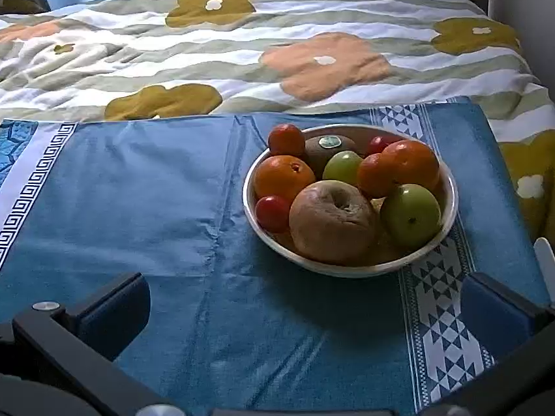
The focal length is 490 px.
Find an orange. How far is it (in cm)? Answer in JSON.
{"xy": [282, 174], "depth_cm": 43.9}
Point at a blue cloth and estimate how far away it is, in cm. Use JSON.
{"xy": [246, 330], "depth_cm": 37.0}
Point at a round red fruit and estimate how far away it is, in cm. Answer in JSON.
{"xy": [270, 209], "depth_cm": 41.3}
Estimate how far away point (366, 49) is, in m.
1.11
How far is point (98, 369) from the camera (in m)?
0.07
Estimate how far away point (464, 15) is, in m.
1.26
